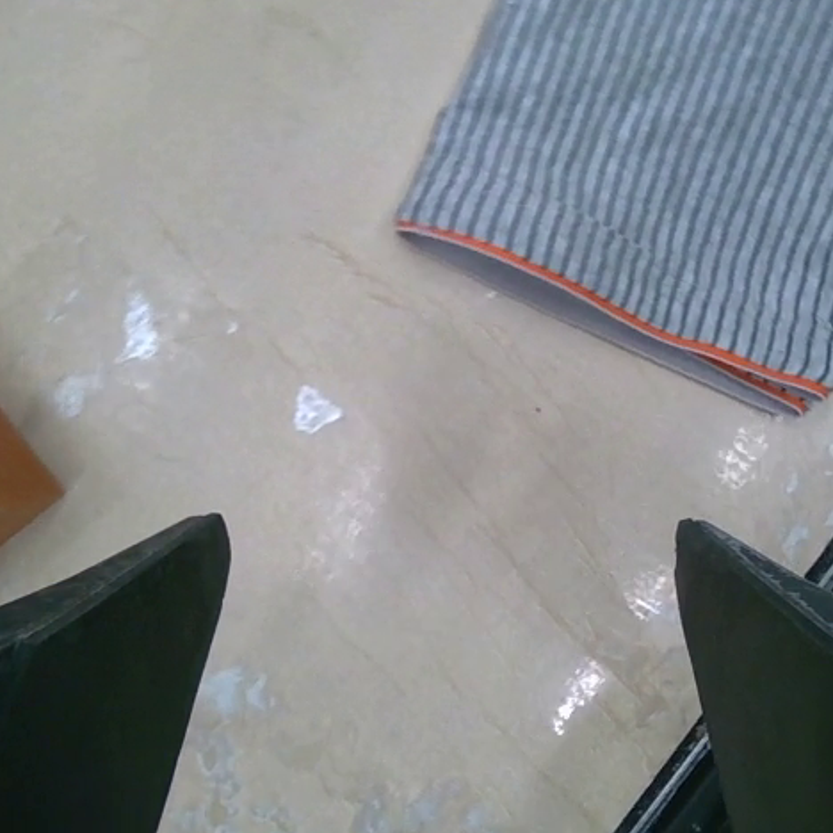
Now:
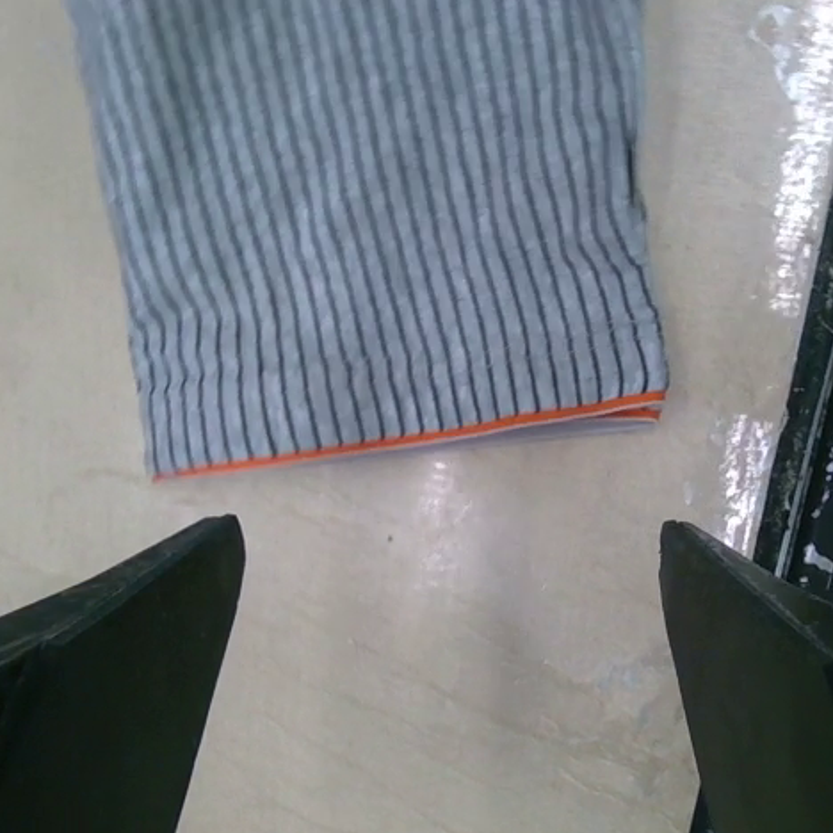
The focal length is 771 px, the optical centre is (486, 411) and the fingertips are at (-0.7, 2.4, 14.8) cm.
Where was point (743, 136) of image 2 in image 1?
out of view
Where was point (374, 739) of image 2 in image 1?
[431, 577]
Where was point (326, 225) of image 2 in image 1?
[648, 126]
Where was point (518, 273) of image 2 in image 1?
[765, 248]
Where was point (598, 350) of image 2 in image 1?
[795, 335]
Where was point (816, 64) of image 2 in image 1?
out of view
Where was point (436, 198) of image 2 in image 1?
[740, 158]
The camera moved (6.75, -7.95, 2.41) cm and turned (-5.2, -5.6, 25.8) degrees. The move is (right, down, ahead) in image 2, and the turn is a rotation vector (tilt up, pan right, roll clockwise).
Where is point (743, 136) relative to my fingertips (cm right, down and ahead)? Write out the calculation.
In image 1: out of view, so can't triangulate
Depth ≈ 22.0 cm
Right of the camera = (x − centre x) × depth / focal length = (743 − 486) × 22.0 / 771 = 7.3 cm
Down from the camera = (y − centre y) × depth / focal length = (136 − 411) × 22.0 / 771 = -7.8 cm
From the fingertips = (right, down, depth) − fingertips = (7.3, -7.8, 22.0) − (-0.7, 2.4, 14.8) = (8.0, -10.2, 7.2) cm
Between the fingers? no
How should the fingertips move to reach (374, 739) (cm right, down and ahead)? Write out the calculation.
In image 1: (431, 577)
Lens distortion: small
Without the rotation = (431, 577) rotated by (5.2, 5.6, -25.8) degrees = (566, 498)
Disparity in y = 498 − 739 = -241 px
Pixels from centre = 498 − 411 = 87 px
Depth = (focal length × move down − pixels from centre × move ahead) / disparity = (771 × (-7.95) − 87 × 2.41) / (-241) = (-6129.45 − 209.67) / (-241) = -6339.12 / (-241) = 26.3 cm
Right of the camera = (x − centre x) × depth / focal length = (374 − 486) × 26.3 / 771 = -3.8 cm
Down from the camera = (y − centre y) × depth / focal length = (739 − 411) × 26.3 / 771 = 11.2 cm
From the fingertips = (right, down, depth) − fingertips = (-3.8, 11.2, 26.3) − (-0.7, 2.4, 14.8) = (-3.1, 8.8, 11.5) cm
Between the fingers? no
